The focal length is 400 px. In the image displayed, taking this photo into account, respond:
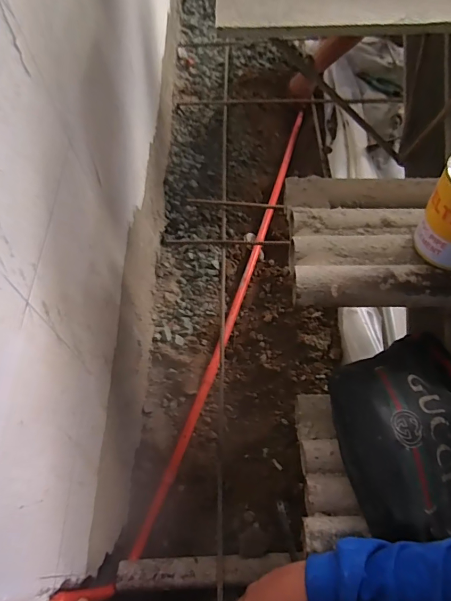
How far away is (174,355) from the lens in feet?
2.920

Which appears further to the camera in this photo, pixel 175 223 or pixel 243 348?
pixel 175 223

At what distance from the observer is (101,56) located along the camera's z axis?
2.484ft

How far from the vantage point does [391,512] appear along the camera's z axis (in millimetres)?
370

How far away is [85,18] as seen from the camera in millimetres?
699

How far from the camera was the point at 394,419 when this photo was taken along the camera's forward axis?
0.421 meters

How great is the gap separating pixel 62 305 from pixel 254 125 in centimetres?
105.5

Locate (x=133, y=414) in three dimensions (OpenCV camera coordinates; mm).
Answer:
(-176, 228, 764)

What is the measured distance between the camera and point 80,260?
594mm

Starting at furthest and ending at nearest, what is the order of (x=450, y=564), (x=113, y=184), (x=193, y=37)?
(x=193, y=37) → (x=113, y=184) → (x=450, y=564)

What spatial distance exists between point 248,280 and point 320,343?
0.960 ft

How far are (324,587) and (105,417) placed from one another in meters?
0.425

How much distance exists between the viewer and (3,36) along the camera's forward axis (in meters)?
0.458

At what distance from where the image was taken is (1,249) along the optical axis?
41.0cm

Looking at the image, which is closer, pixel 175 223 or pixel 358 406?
pixel 358 406

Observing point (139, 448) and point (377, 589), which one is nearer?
point (377, 589)

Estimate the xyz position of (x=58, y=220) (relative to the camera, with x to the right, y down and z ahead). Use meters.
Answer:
(-0.205, -0.093, 0.534)

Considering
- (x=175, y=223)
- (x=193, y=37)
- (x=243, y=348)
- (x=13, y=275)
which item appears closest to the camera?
(x=13, y=275)

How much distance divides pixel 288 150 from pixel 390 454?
1145 mm

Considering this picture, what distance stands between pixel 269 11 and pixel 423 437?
500 millimetres

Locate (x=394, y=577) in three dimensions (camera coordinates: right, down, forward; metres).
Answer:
(0.145, 0.237, 0.299)

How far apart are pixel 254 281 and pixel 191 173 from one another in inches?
17.28

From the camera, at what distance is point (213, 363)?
0.891m
